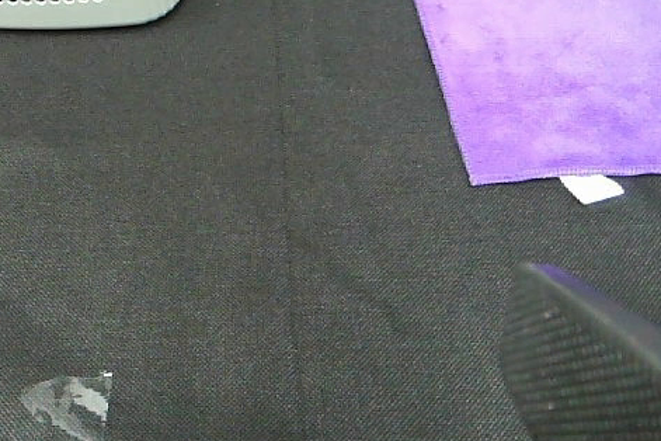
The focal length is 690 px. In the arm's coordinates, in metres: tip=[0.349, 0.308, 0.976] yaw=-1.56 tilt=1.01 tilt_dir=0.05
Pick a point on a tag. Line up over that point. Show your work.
Tag: pixel (592, 190)
Spot straight below the gripper: below the picture
Error right in the picture ≈ 0.207 m
Error up in the picture ≈ 0.177 m
Picture right, in the arm's axes = (cos(yaw), sin(yaw)) = (cos(-1.56), sin(-1.56)) = (0.011, -1.000)
Picture up, in the arm's axes = (-sin(yaw), cos(yaw)) = (1.000, 0.011)
Move = error right × picture right + error up × picture up = 0.207 × (0.011, -1.000) + 0.177 × (1.000, 0.011) = (0.179, -0.205) m
New position = tip + move = (0.349, 0.308) + (0.179, -0.205) = (0.528, 0.103) m
Length of the move = √(0.179² + (-0.205)²) = 0.272 m
Lined up before the move (within 0.02 m)? 0.272 ≥ 0.02, so no
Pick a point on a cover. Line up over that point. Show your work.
Cover: pixel (68, 427)
Spot straight below the gripper: below the picture
Error right in the picture ≈ -0.086 m
Error up in the picture ≈ 0.041 m
Picture right, in the arm's axes = (cos(yaw), sin(yaw)) = (cos(-1.56), sin(-1.56)) = (0.011, -1.000)
Picture up, in the arm's axes = (-sin(yaw), cos(yaw)) = (1.000, 0.011)
Move = error right × picture right + error up × picture up = -0.086 × (0.011, -1.000) + 0.041 × (1.000, 0.011) = (0.040, 0.086) m
New position = tip + move = (0.349, 0.308) + (0.040, 0.086) = (0.389, 0.394) m
Length of the move = √(0.040² + 0.086²) = 0.095 m
Lined up before the move (within 0.02 m)? 0.095 ≥ 0.02, so no
